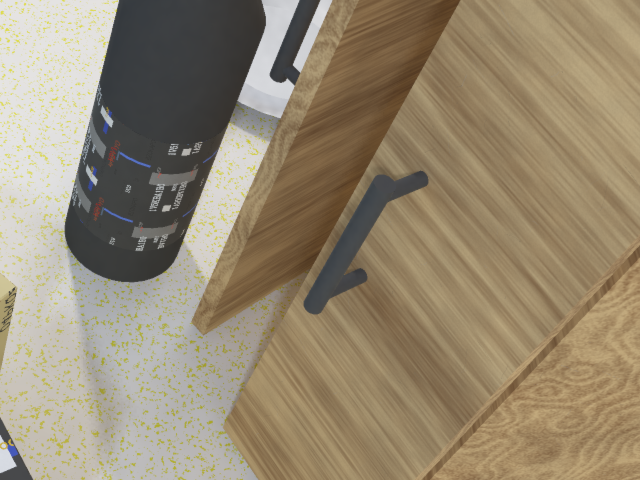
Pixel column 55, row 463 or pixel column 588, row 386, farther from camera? Pixel column 55, row 463
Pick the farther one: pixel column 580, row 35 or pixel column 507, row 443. Pixel column 507, row 443
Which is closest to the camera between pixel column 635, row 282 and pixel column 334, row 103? Pixel column 635, row 282
